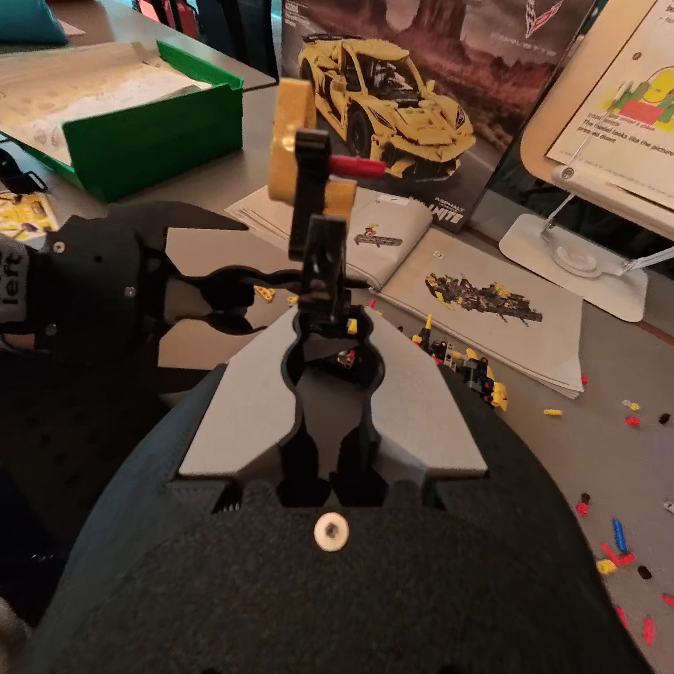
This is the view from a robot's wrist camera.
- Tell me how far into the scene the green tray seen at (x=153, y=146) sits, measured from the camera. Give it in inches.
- 15.8 inches
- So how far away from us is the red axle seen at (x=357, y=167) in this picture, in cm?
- 7.7 centimetres
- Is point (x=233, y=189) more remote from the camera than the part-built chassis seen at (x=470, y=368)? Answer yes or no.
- yes
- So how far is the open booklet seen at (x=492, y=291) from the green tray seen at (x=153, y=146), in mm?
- 527 millimetres
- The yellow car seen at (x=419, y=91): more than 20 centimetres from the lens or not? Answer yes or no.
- yes
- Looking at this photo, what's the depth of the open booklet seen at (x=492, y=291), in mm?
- 406 millimetres
